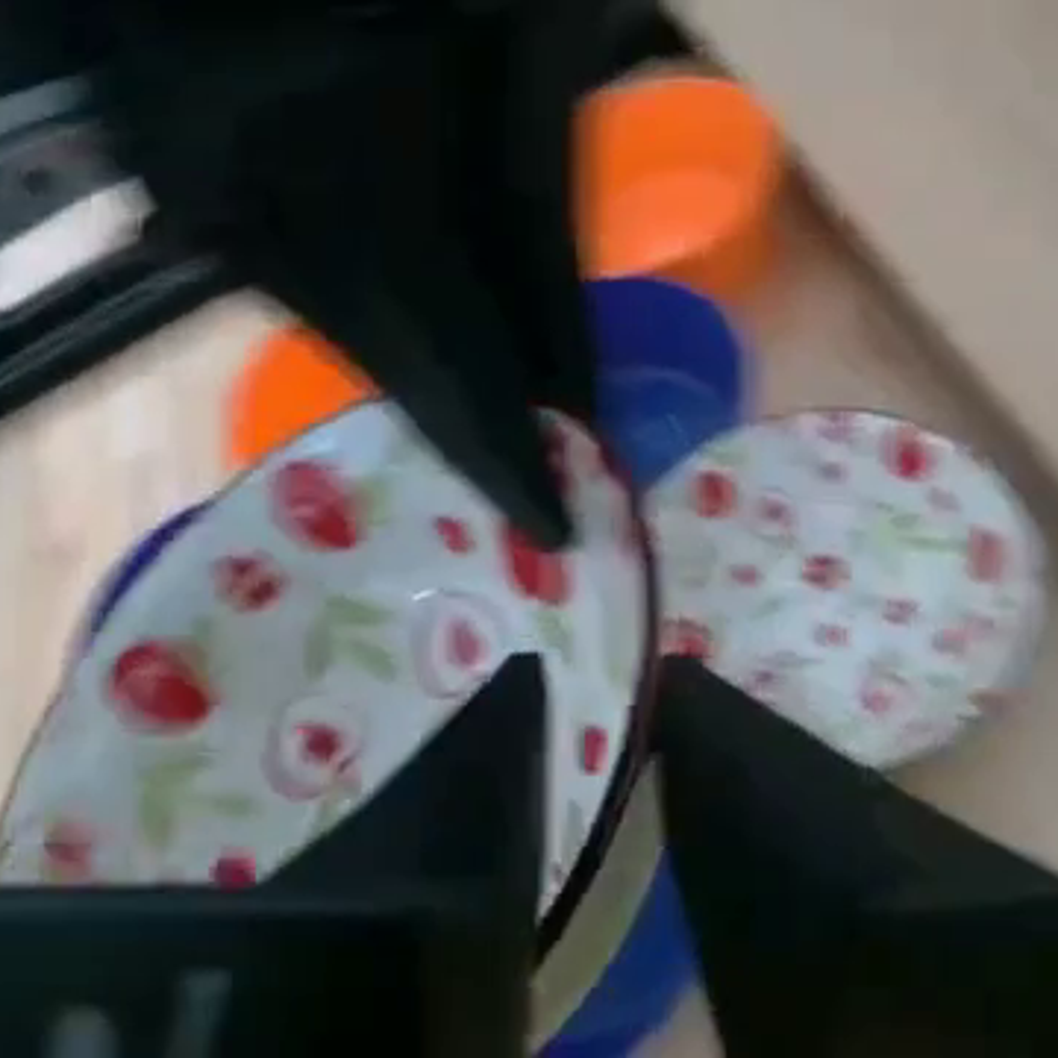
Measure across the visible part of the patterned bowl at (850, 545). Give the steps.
Physical span ≈ 12.4 cm
Edges: (676, 467), (1023, 671)
Apparent span = √((1023 − 676)² + (671 − 467)²) = 403 px
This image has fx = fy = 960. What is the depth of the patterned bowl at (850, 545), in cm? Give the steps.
Distance from the camera = focal length × physical span / apparent span = 960 × 12.4 / 403 = 29.5 cm
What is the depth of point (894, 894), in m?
0.057
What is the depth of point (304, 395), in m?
0.453
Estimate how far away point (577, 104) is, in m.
0.122
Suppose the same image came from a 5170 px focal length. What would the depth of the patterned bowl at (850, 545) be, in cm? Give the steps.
Distance from the camera = focal length × physical span / apparent span = 5170 × 12.4 / 403 = 159.1 cm
